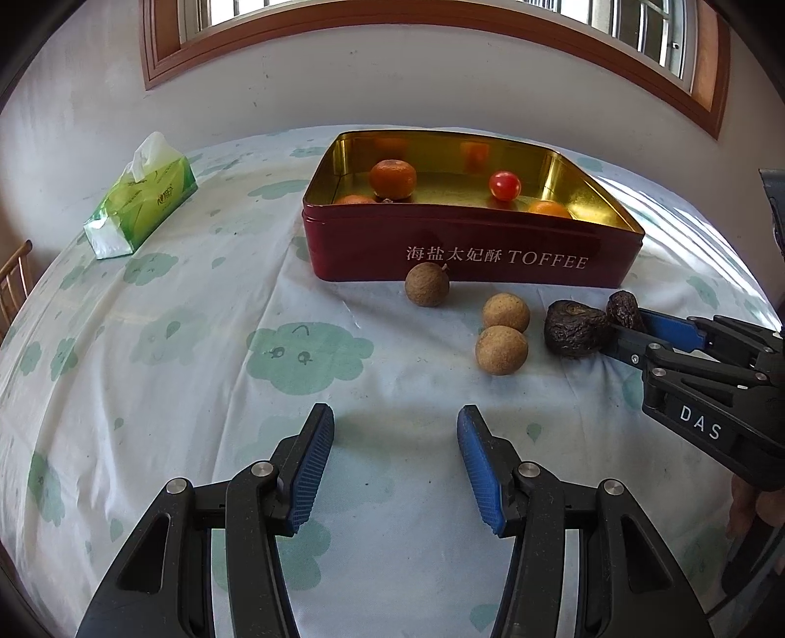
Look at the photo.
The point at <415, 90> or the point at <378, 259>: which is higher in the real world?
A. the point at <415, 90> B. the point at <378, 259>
A. the point at <415, 90>
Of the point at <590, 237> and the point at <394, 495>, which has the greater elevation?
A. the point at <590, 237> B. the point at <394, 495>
A. the point at <590, 237>
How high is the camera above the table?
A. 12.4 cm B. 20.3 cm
A. 12.4 cm
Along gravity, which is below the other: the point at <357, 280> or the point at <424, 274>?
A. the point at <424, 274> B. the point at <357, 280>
B. the point at <357, 280>
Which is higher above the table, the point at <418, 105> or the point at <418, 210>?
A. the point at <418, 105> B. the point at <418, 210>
B. the point at <418, 210>
